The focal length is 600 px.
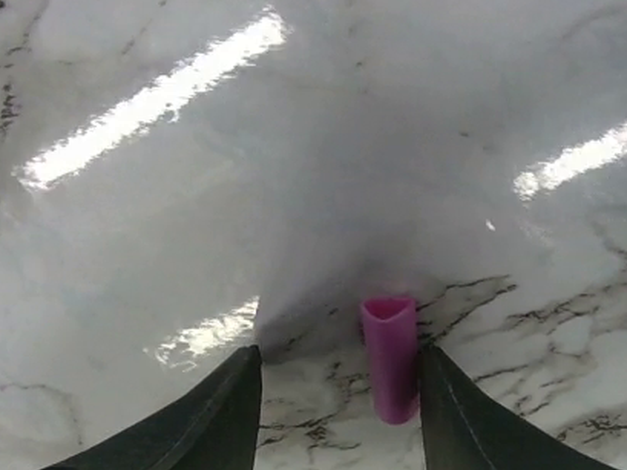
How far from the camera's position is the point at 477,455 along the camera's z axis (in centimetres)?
7.8

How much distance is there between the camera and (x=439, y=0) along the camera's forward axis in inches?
4.71

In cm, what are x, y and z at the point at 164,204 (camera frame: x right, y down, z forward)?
(-3.4, -0.7, 14.4)

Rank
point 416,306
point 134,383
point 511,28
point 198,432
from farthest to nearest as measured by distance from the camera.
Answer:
point 134,383 → point 416,306 → point 511,28 → point 198,432

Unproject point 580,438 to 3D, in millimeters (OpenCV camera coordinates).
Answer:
(70, 53, 149)

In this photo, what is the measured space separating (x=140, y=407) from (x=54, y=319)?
3.3 cm

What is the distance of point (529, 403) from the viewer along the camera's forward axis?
147 mm

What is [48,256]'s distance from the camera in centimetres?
15.4

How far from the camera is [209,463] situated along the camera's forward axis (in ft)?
0.317

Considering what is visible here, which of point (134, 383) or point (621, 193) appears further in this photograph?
point (134, 383)

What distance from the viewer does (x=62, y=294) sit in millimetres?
158

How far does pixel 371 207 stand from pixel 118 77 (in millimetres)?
61

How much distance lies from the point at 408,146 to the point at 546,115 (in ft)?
0.096

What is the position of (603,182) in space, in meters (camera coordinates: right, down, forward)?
(0.062, -0.011, 0.126)

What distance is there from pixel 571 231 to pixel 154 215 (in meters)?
0.096

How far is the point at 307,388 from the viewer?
6.15 inches

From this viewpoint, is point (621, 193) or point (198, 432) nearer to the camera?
point (198, 432)

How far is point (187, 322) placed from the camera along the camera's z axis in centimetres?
15.5

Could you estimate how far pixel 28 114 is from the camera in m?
0.142

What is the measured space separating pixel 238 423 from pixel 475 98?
8.2cm

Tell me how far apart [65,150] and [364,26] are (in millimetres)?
73

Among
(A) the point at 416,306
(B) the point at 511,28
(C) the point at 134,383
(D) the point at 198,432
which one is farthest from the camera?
(C) the point at 134,383

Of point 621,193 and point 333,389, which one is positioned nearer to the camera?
point 621,193
